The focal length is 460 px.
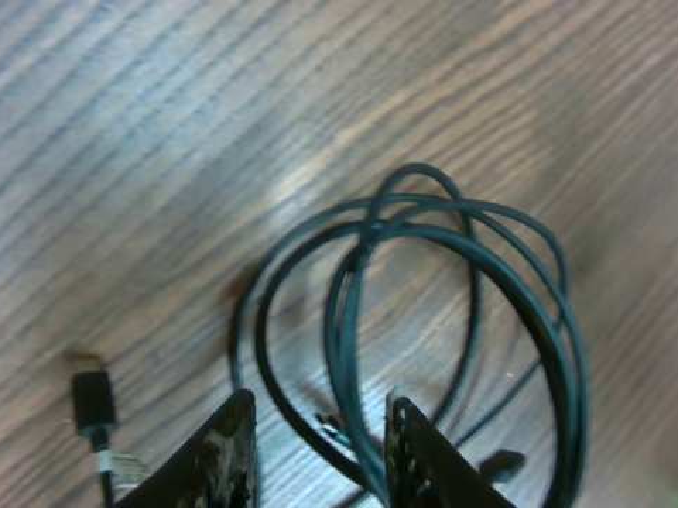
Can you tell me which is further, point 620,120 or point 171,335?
point 620,120

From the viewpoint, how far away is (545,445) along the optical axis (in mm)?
237

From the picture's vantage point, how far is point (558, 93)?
0.217 meters

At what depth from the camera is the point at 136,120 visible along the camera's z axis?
6.31 inches

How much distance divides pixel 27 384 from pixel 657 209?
0.300 metres

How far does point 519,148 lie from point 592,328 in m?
0.103

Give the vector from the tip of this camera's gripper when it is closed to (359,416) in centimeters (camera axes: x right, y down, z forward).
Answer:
(1.1, 2.7, 7.7)

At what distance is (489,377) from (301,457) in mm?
96

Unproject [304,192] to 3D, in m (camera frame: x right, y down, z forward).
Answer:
(-0.014, -0.024, 0.183)

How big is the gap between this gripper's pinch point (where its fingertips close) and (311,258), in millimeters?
97

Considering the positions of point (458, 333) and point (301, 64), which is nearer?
point (301, 64)

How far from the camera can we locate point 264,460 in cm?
18.9

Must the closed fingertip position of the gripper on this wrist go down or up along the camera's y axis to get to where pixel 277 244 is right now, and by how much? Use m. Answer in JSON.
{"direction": "up", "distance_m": 0.038}

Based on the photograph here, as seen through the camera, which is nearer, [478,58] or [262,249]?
[262,249]

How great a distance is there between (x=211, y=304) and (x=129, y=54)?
0.094 metres

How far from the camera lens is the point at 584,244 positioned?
23.1cm

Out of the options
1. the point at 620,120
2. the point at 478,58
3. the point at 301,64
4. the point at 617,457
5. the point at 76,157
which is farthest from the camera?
the point at 617,457

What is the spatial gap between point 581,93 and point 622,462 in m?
0.200

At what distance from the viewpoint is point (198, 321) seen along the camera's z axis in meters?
0.174

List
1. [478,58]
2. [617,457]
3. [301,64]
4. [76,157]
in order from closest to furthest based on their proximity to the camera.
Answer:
[76,157], [301,64], [478,58], [617,457]

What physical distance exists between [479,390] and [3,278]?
7.94 inches

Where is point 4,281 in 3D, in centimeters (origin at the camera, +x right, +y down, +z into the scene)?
(-11.4, 0.9, 15.2)

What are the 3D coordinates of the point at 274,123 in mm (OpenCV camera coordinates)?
(-25, -50, 176)

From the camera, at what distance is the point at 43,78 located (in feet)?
0.492

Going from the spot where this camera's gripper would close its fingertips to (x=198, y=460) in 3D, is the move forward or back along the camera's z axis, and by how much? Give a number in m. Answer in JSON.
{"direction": "back", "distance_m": 0.030}

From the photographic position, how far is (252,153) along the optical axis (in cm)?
17.5

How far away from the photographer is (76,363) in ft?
0.531
